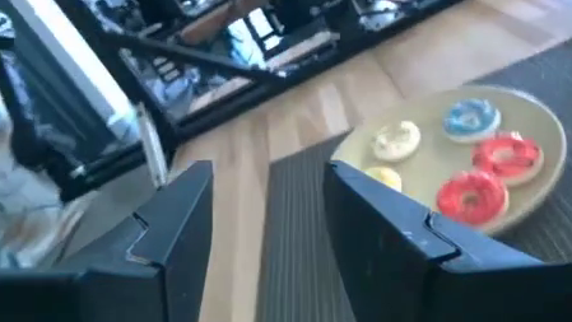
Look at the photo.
Does the cream donut located at [398, 138] exceed the width that fits between gripper fingers opened to 10 centimeters?
[1] Yes
[2] No
Answer:
2
Say whether the cream donut located at [398, 138] appears up or down from the red donut located at [471, 197] in the image.
[1] up
[2] down
Answer:
1
Must the red donut located at [471, 197] go left or right to be in the horizontal centre of the picture?
[1] right
[2] left
Answer:
2
left or right: which way must the cream donut located at [398, 138] shift to be centred horizontally in the frame?
[1] left
[2] right
Answer:
1
